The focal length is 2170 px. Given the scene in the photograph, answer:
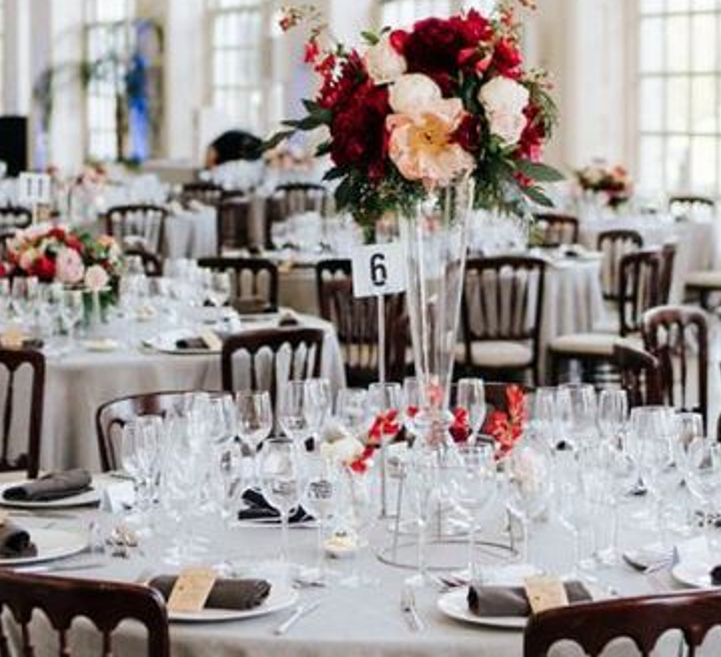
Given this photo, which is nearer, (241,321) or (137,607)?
(137,607)

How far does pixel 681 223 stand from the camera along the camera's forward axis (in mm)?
13034

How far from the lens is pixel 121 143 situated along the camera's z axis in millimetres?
21501

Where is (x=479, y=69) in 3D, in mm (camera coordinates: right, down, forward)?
(235, -509, 4312)

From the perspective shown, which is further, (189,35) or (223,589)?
(189,35)

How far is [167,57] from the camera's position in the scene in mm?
20845

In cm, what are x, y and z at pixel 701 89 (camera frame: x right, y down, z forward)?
(232, -162, 1484)

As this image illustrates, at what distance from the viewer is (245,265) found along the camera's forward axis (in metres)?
9.65

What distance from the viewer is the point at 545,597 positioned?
346 centimetres

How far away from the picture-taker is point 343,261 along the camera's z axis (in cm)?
1027

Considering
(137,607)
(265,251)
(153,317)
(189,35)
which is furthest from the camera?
(189,35)

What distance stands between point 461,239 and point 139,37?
17.1 m

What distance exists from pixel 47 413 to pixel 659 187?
29.5ft

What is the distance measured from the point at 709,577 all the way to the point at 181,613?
903mm

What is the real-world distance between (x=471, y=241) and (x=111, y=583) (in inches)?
301

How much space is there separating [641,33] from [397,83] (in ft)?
37.2

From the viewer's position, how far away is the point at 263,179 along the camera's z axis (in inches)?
661

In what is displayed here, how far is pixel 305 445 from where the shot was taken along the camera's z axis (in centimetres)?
469

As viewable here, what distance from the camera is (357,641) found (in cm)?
335

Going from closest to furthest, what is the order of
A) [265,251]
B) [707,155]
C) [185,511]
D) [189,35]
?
[185,511] < [265,251] < [707,155] < [189,35]

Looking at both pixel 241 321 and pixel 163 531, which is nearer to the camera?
pixel 163 531

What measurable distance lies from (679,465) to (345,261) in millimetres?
6369

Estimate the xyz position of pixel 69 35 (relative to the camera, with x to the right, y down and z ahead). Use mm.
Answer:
(-3080, -3095, 23338)
